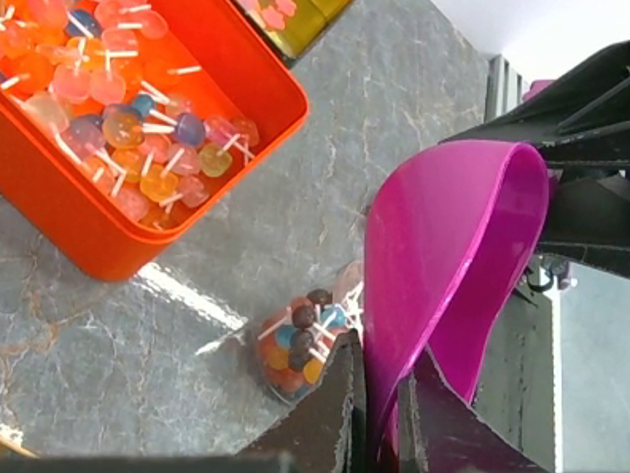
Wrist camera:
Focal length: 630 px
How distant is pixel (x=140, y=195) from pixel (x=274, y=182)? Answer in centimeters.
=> 11.5 centimeters.
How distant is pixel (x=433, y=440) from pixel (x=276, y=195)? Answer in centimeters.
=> 39.5 centimeters.
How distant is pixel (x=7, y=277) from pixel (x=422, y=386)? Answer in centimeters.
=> 27.8 centimeters.
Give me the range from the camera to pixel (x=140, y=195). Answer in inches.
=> 15.1 inches.
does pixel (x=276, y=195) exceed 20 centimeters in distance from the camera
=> Yes.
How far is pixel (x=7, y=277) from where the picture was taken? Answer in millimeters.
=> 325 millimeters.
